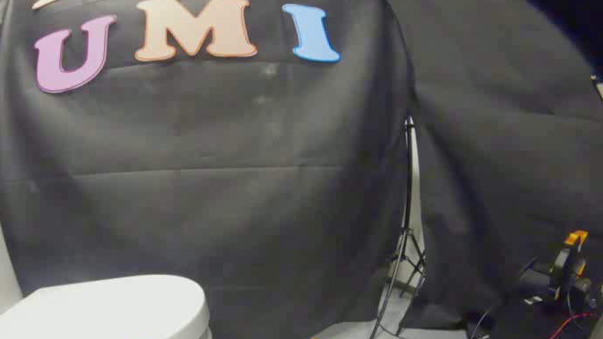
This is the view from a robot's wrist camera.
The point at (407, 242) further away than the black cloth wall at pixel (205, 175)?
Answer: yes
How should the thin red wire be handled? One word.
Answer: Gently
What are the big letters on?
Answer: The black cloth
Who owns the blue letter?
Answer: The photo can't tell.
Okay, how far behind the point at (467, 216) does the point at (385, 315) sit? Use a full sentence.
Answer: The offset in depth of the point at (385, 315) relative to the point at (467, 216) is 166 mm.
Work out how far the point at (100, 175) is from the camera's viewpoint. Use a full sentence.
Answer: The point at (100, 175) sits 672 mm from the camera.
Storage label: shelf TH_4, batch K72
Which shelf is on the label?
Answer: TH_4
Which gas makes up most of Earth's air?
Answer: Nitrogen
